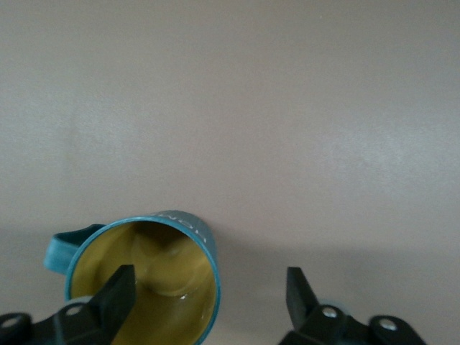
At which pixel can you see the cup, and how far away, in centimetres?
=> [154, 277], 23 cm
